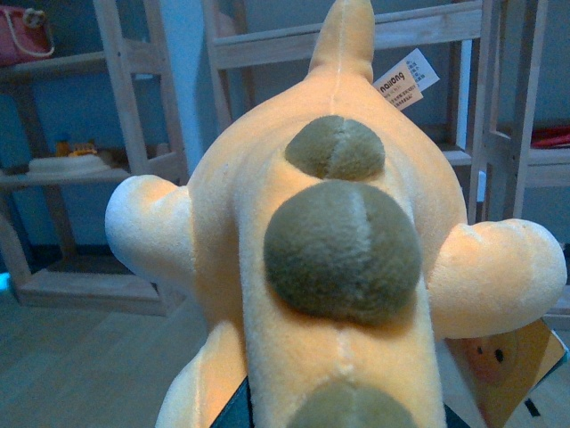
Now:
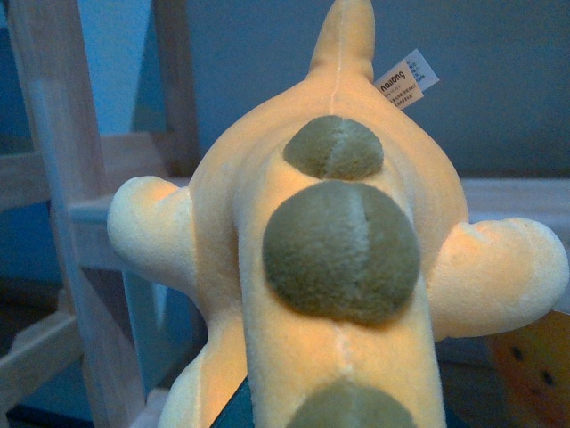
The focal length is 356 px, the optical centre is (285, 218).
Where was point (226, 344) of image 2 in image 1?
moved
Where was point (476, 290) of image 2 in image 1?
moved
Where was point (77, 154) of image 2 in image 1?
out of view
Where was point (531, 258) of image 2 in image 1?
moved
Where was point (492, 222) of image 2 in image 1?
moved
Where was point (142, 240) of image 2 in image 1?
moved
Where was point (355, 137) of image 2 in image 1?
moved
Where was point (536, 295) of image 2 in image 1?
moved
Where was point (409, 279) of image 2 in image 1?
on the gripper
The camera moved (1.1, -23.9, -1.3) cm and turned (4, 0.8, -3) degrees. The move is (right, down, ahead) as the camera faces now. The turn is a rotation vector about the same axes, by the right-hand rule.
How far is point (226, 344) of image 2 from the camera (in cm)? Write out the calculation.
In image 1: it moved, so can't triangulate
Depth by eye: about 11.0 cm
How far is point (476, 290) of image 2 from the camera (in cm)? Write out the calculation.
In image 1: it moved, so can't triangulate
Depth by eye: about 11.1 cm
